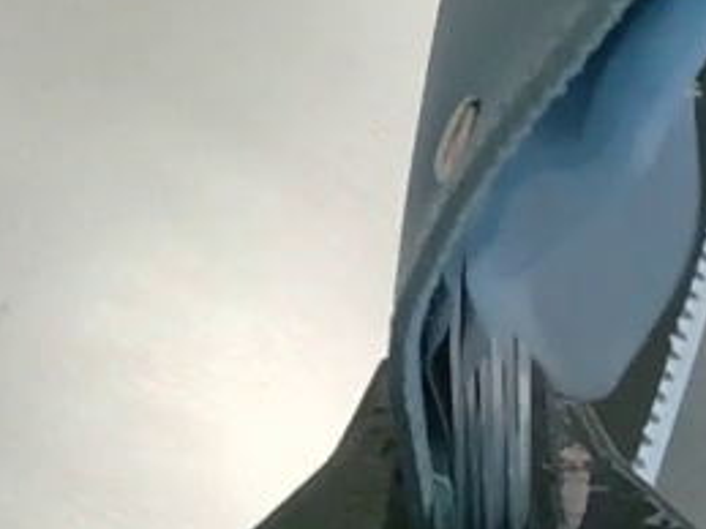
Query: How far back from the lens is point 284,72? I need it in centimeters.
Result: 49.3
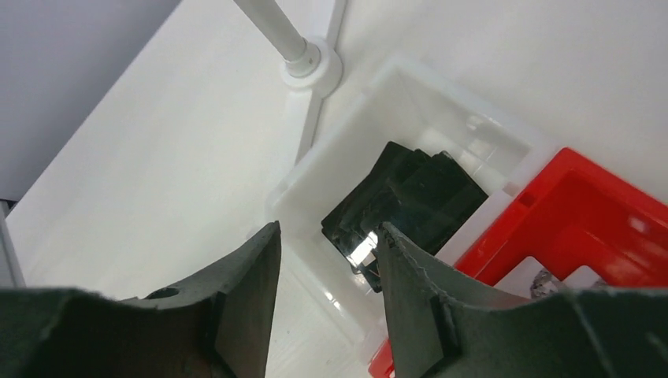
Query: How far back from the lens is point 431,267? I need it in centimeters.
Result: 9.3
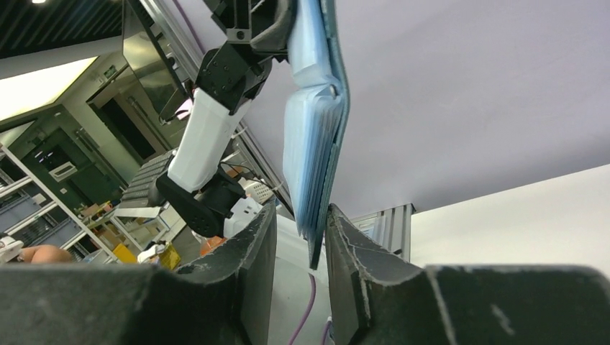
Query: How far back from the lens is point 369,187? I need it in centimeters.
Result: 77.8
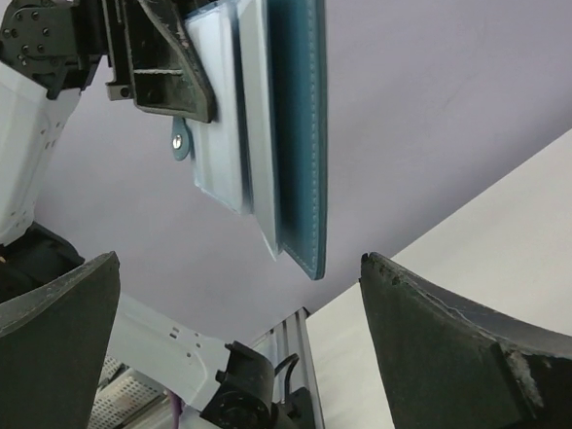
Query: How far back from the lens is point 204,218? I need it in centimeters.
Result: 73.6
